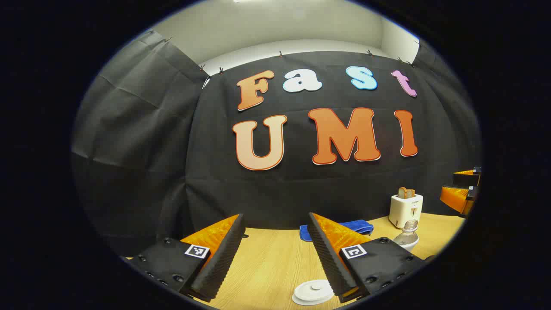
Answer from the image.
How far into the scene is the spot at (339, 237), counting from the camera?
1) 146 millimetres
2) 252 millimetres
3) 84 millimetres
3)
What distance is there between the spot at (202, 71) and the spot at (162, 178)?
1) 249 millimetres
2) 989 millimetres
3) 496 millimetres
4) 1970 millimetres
2)
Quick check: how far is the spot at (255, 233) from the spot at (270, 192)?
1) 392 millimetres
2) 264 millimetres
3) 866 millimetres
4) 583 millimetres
2)
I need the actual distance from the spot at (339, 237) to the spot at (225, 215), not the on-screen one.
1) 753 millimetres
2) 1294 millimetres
1)
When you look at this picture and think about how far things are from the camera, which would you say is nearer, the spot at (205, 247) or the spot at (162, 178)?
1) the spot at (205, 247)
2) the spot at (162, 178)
1)
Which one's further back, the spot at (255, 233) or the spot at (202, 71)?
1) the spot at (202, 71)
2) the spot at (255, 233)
1)
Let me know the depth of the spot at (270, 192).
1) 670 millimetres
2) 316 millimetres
1)
